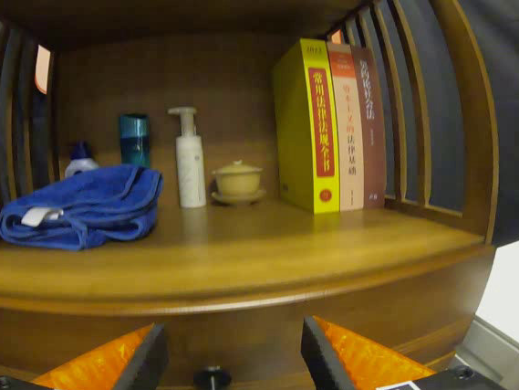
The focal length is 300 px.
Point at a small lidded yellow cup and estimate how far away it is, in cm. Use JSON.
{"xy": [237, 181], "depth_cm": 47.3}
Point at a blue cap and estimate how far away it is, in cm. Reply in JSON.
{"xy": [80, 159], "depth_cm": 48.0}
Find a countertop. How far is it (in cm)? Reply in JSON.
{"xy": [204, 252], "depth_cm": 26.1}
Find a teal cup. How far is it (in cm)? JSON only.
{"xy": [134, 139], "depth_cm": 48.2}
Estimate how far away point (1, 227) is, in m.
0.285
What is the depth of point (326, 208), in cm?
40.2
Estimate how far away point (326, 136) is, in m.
0.388
